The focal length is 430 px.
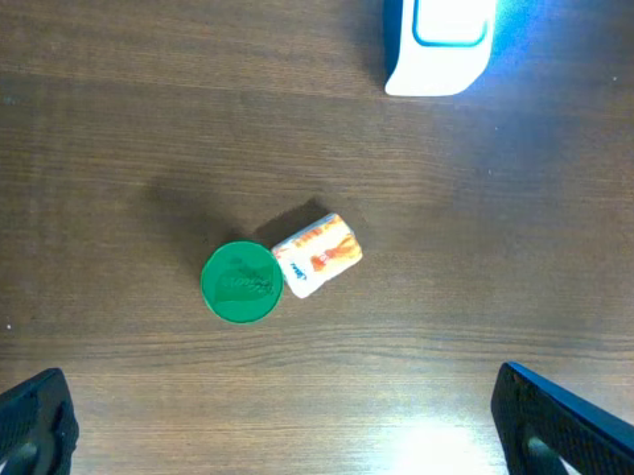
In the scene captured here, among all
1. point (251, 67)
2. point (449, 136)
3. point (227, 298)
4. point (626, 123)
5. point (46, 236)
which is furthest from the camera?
point (626, 123)

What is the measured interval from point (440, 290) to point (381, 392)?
12.3 cm

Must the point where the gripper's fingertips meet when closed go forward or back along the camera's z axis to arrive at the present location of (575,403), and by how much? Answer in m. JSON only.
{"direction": "back", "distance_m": 0.017}

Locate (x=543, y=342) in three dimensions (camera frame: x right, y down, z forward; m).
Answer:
(0.248, 0.115, 0.487)

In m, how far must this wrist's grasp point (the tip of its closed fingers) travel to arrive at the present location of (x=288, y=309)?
0.335

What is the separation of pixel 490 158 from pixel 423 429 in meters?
0.298

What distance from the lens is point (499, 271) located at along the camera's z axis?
479 mm

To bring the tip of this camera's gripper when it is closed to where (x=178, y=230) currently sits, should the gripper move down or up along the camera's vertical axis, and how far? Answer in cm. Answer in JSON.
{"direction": "up", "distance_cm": 4.1}

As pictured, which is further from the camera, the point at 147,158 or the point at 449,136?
the point at 449,136

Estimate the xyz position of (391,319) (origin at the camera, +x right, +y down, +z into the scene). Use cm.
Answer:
(7.6, 8.5, 45.0)

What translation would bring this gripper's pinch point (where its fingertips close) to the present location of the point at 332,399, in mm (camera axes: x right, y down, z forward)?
(23, 129, 339)

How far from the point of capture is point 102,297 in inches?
15.32

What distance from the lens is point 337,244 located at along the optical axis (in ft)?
1.342

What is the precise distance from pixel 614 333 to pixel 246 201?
1.444 ft

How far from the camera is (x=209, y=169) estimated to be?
1.364 ft

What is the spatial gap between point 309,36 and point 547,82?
10.85 inches

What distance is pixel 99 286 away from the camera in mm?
389

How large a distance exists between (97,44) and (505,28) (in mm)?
435

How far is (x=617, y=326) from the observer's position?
509mm

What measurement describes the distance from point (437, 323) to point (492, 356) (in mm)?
72

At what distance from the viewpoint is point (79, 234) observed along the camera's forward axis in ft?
1.269

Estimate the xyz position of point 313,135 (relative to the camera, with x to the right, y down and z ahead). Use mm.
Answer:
(-4, -105, 440)

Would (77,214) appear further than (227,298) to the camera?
Yes

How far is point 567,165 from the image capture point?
503 millimetres

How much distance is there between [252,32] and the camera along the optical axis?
43.1 cm

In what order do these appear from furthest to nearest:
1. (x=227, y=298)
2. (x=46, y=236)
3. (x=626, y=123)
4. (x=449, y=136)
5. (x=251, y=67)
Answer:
(x=626, y=123), (x=449, y=136), (x=251, y=67), (x=46, y=236), (x=227, y=298)
